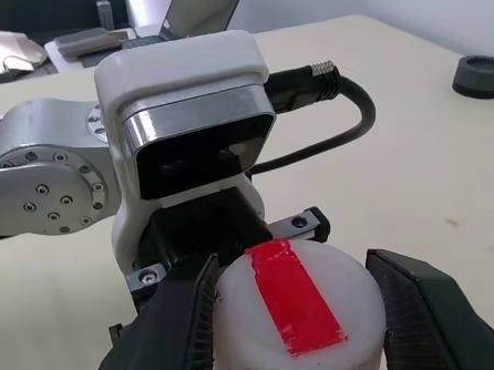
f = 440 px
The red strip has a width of 1.2 cm.
